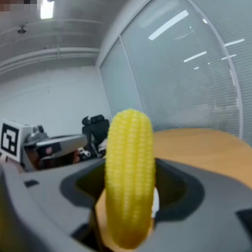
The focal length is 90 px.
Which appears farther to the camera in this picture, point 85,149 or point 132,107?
point 85,149

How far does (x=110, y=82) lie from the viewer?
1689 millimetres

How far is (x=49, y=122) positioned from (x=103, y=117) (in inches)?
50.33

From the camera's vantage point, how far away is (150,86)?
96.7cm

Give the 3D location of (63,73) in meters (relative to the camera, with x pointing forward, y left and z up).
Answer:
(1.651, 1.614, 1.277)

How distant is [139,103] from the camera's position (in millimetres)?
1233

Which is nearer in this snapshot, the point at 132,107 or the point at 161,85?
the point at 161,85

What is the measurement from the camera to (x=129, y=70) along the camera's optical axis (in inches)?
45.26

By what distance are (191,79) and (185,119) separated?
15.61 inches

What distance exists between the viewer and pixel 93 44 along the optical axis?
1758 mm

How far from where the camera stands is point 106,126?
205.3cm

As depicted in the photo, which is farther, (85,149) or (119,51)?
(85,149)

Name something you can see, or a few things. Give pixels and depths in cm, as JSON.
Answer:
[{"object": "yellow corn cob", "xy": [129, 179], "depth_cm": 9.1}]

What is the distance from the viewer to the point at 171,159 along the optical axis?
1.443ft

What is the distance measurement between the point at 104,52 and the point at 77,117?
1.626m

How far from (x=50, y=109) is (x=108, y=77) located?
4.980 ft

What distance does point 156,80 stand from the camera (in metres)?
0.864

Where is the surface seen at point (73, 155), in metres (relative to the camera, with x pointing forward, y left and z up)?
(0.189, 0.127, -0.074)
